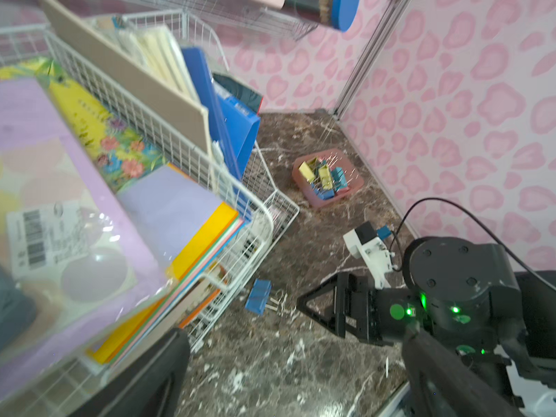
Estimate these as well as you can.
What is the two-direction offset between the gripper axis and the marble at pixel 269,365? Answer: 0.041 metres left / 0.292 metres down
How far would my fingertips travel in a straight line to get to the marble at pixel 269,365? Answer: 0.337 metres
